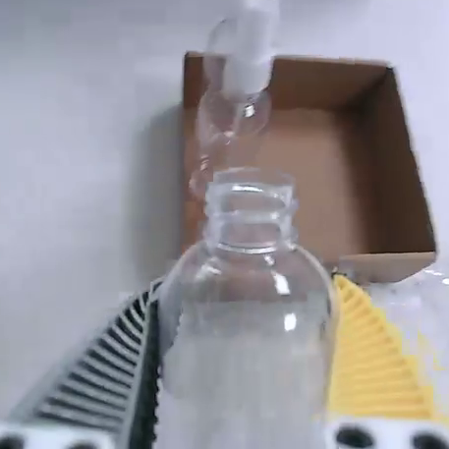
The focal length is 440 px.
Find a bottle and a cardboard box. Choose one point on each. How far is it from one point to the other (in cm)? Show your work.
Bottle: pixel (262, 379), depth ≈ 10.0 cm
Cardboard box: pixel (339, 137), depth ≈ 35.7 cm
Gap in the image plane ≈ 12.9 cm
Depth gap = 35.7 − 10.0 = 25.7 cm
Distance = √(gap in the image plane² + depth gap²) = √(12.9² + 25.7²) = 28.8 cm
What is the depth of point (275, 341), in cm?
10.0
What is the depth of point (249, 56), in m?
0.220
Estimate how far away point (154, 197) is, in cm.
31.3
